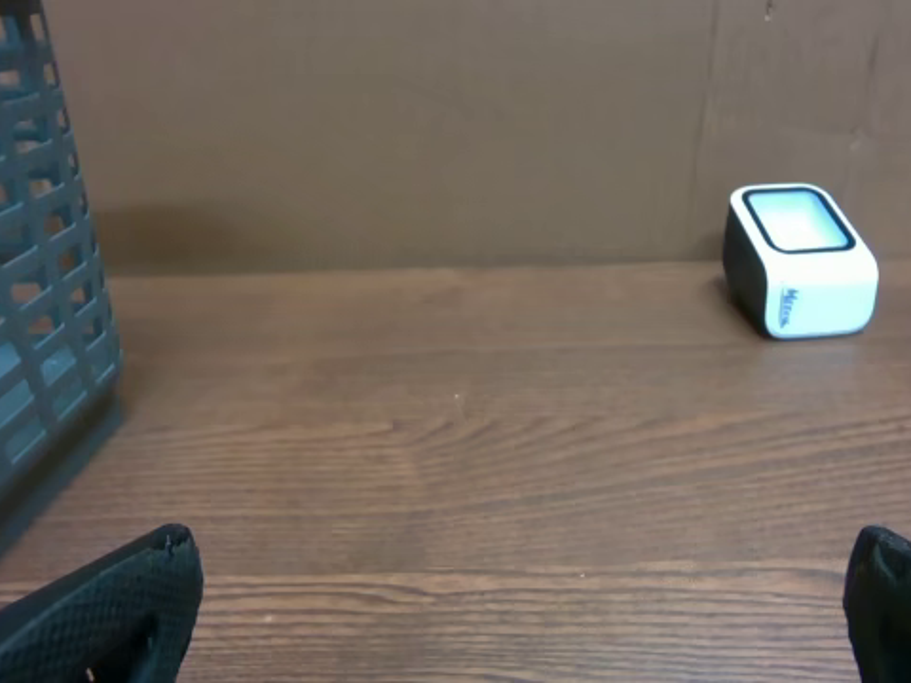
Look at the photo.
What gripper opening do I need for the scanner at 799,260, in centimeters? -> Approximately 11.4 centimeters.
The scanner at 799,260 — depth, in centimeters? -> Approximately 46.1 centimeters.
